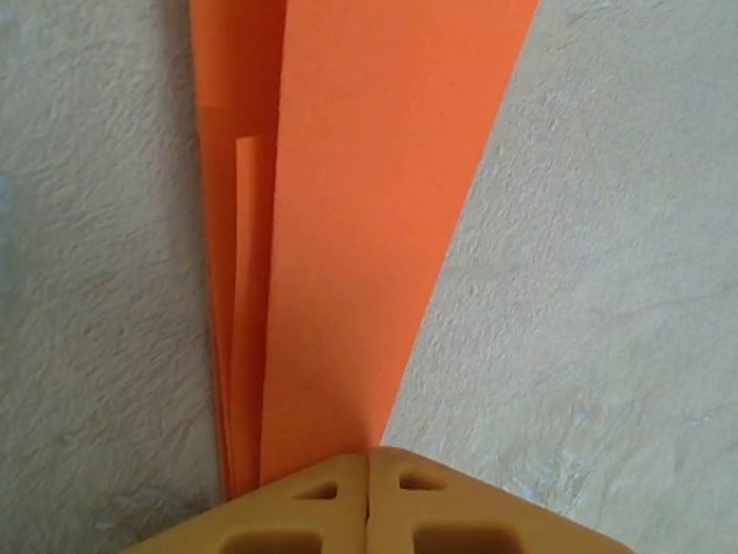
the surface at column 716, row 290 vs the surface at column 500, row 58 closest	The surface at column 500, row 58.
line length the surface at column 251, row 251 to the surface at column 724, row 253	0.134m.
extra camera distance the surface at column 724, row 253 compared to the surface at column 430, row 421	0.059m.
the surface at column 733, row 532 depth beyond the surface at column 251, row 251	0.116m.
